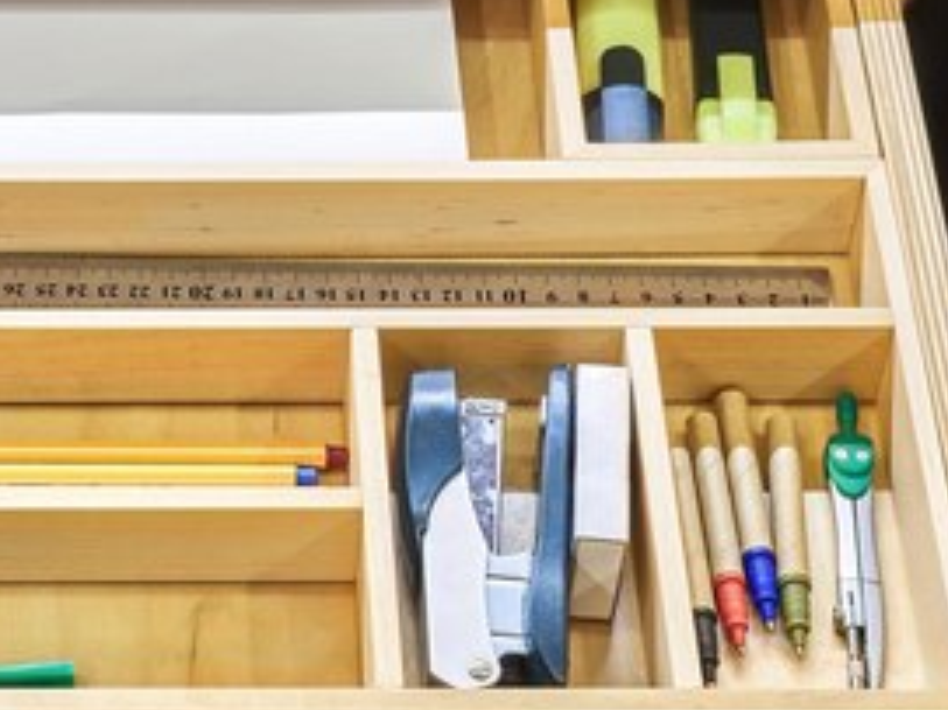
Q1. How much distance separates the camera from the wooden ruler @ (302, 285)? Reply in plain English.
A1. Along the camera's viewing axis, the wooden ruler @ (302, 285) is 119.0 cm out.

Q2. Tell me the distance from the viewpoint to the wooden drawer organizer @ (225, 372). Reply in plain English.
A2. In this image, the depth of the wooden drawer organizer @ (225, 372) is roughly 117.6 cm.

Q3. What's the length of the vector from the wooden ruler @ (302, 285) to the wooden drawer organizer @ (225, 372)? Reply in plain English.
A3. Between the wooden ruler @ (302, 285) and the wooden drawer organizer @ (225, 372), the distance is 3.8 cm.

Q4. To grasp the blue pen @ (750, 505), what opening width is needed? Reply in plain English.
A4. The blue pen @ (750, 505) is roughly 1.0 cm across.

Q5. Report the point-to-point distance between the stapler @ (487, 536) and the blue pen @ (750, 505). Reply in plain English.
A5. The stapler @ (487, 536) and the blue pen @ (750, 505) sit about 7.7 cm from each other.

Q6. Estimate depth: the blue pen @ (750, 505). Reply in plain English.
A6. Relative to the camera, the blue pen @ (750, 505) sits at a depth of 115.2 cm.

